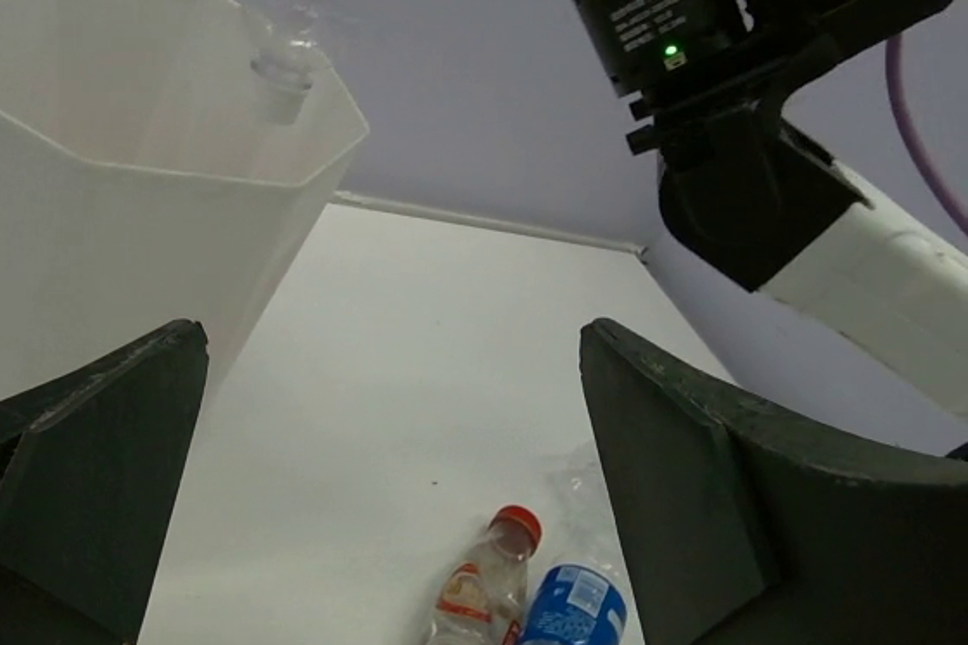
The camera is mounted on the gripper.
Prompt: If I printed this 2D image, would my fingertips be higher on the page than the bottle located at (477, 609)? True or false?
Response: True

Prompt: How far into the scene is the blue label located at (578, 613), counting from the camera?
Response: 0.456 metres

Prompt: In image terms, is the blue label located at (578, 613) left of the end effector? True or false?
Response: False

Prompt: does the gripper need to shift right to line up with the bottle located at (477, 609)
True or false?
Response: True

